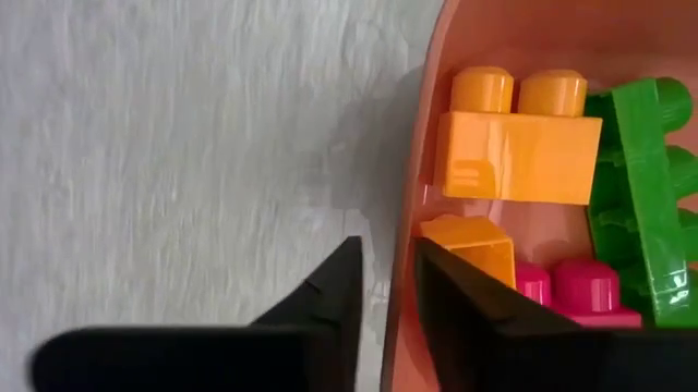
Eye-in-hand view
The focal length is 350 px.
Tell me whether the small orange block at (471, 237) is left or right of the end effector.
To line up with the small orange block at (471, 237), the gripper must shift right.

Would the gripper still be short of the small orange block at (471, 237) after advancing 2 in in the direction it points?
No.

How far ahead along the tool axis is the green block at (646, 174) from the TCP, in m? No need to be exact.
In the gripper's forward direction, the gap from the tips to the green block at (646, 174) measures 0.05 m.

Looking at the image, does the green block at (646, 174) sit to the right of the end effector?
Yes.

